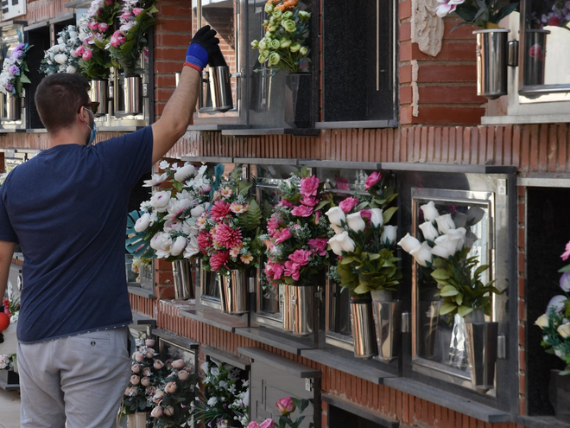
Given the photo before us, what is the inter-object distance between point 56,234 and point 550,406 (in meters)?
1.88

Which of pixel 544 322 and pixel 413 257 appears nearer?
pixel 544 322

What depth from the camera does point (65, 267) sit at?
3648mm

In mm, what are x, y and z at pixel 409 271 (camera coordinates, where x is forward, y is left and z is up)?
(3846, -499, -231)

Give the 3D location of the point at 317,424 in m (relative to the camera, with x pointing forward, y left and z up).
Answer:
(4.55, -0.15, -0.99)

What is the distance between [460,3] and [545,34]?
0.33 meters

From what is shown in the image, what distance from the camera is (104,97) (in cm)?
720

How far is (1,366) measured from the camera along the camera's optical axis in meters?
9.02

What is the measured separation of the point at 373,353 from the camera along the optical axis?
3.95m

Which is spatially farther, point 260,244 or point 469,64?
point 260,244

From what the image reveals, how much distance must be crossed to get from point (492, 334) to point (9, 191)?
1852mm

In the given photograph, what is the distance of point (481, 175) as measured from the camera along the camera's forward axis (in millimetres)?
3384

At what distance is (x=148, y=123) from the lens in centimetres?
659

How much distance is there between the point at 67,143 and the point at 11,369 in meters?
5.94

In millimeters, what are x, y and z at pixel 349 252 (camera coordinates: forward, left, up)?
(3815, -255, -150)

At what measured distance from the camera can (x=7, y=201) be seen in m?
3.66

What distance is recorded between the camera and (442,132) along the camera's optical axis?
367cm

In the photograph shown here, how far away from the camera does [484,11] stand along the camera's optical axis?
3.20 meters

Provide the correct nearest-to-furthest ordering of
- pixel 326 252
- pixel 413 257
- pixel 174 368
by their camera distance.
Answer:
pixel 413 257, pixel 326 252, pixel 174 368

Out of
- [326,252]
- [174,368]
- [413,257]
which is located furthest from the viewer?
[174,368]

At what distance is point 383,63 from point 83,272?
5.37ft

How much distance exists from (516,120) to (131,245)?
3058 mm

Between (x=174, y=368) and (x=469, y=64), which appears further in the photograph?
(x=174, y=368)
